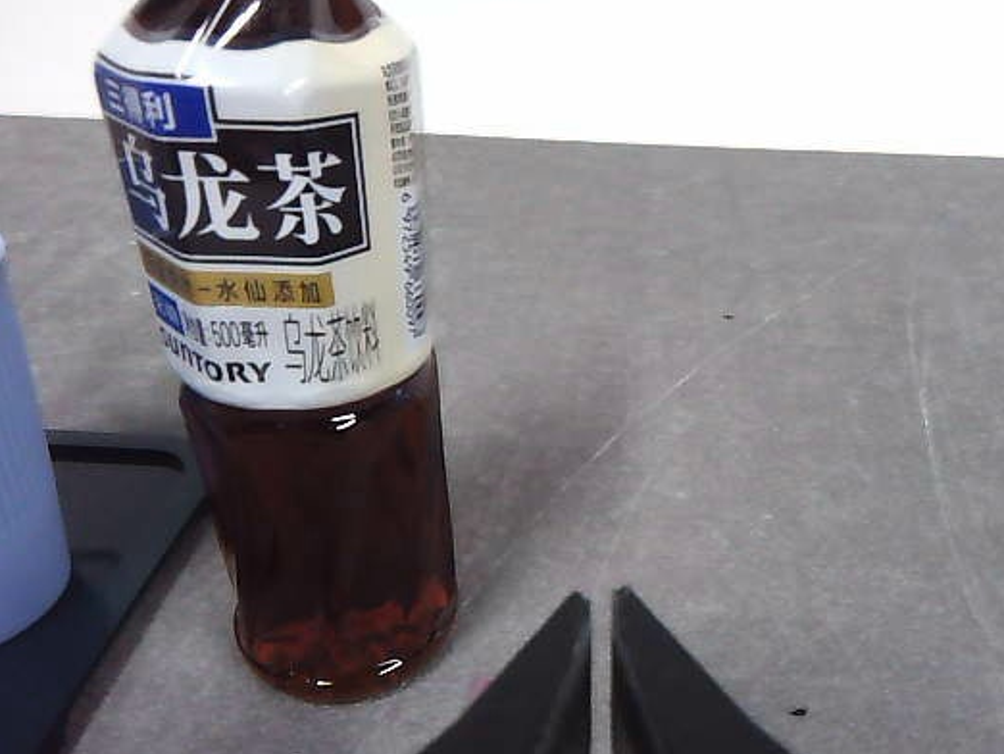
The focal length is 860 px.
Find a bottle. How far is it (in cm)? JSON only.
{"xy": [258, 87], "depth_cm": 15.6}
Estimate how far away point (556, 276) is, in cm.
48.5
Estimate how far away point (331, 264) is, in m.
0.18
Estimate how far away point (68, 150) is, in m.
0.60
